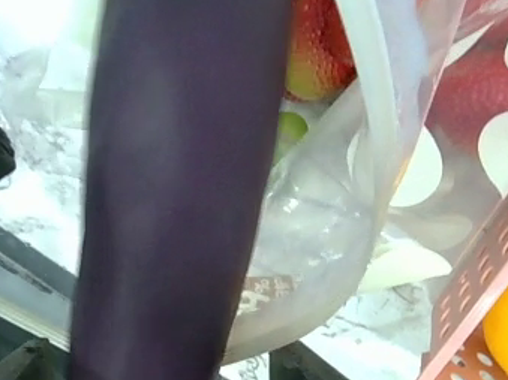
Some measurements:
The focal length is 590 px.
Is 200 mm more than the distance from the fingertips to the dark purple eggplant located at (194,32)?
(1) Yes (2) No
1
